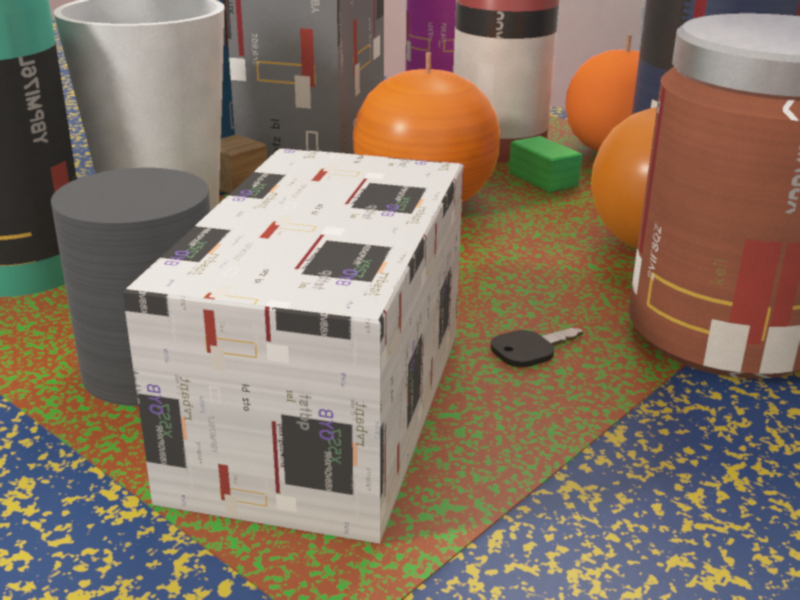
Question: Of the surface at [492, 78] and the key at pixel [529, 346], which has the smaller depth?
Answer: key at pixel [529, 346]

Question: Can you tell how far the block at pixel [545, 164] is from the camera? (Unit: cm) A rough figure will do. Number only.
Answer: 53

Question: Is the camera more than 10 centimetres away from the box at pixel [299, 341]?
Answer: yes

